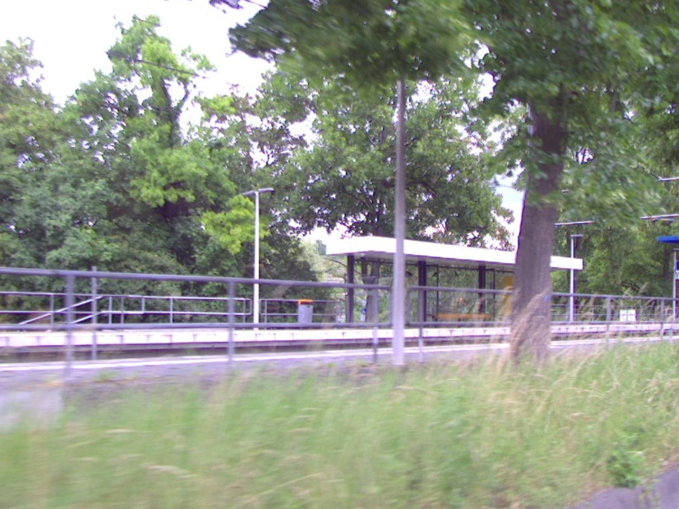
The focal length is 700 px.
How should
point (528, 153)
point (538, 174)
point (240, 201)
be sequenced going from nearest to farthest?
point (528, 153), point (538, 174), point (240, 201)

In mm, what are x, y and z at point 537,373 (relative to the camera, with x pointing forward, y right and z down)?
(6371, 1807, 1054)

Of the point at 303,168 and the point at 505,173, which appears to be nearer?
the point at 505,173

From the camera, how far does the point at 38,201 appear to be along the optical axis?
898 inches

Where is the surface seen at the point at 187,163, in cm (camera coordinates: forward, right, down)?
(2293, -497, -287)

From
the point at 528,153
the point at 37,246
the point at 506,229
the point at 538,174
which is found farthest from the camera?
the point at 506,229

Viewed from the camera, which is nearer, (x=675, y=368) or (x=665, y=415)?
(x=665, y=415)

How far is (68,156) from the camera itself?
77.0 ft

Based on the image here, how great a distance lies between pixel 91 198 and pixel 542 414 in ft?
67.1

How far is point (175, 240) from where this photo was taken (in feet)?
81.4

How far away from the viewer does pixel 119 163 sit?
77.9ft

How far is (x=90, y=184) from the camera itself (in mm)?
24209

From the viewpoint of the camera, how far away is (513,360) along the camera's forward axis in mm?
6399

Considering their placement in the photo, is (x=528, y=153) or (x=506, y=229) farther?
(x=506, y=229)

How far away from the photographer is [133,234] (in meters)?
23.5

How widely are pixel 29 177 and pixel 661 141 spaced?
859 inches

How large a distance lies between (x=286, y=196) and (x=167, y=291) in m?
5.91

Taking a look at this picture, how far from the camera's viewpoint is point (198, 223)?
24.1 meters

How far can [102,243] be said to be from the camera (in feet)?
72.5

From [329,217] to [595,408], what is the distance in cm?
2356

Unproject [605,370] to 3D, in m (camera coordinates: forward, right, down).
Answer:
(6.96, 2.64, 1.11)

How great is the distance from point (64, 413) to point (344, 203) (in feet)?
71.7

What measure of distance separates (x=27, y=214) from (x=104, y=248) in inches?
106
